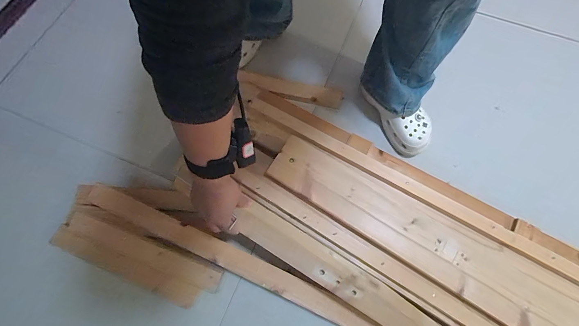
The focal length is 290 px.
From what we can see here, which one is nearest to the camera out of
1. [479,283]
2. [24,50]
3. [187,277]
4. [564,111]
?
[479,283]

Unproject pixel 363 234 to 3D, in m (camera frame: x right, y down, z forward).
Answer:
(0.141, 0.135, 0.557)

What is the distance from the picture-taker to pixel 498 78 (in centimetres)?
102.8

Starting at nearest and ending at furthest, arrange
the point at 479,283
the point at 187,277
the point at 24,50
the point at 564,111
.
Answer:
the point at 479,283 < the point at 187,277 < the point at 24,50 < the point at 564,111

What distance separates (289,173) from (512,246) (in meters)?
0.450

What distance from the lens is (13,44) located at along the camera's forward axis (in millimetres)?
818

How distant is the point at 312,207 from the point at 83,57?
3.058 ft

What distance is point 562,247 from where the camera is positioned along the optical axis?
2.023ft

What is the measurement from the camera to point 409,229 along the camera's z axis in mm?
555

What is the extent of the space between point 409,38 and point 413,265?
0.414m

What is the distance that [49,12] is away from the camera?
0.865 m

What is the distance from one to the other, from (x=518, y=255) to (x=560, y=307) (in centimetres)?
9.8

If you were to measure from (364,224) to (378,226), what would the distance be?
2.7 centimetres

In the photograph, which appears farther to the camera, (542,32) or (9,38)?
(542,32)

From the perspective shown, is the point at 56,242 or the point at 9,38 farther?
the point at 9,38

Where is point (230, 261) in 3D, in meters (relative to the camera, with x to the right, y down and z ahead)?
(-0.119, 0.197, 0.591)

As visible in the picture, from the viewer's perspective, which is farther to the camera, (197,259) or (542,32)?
(542,32)

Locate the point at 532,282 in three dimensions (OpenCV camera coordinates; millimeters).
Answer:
(439, 215, 531)

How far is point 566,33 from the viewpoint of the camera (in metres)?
0.924

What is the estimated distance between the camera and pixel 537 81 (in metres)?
0.966

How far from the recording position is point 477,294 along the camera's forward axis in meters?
0.521

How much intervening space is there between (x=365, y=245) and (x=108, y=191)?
1.849 ft

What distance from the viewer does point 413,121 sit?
68.1cm
